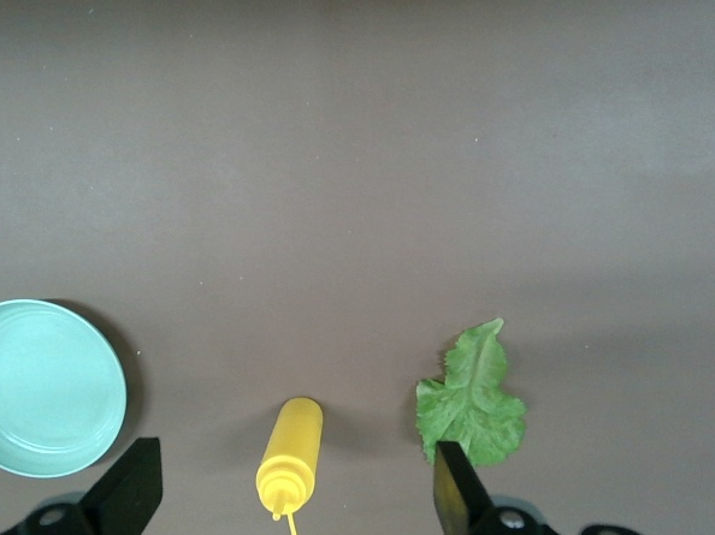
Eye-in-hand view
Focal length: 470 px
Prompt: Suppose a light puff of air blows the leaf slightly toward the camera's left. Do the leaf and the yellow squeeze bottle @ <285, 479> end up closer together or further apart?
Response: closer together

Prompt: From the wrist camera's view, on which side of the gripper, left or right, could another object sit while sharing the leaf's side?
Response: right

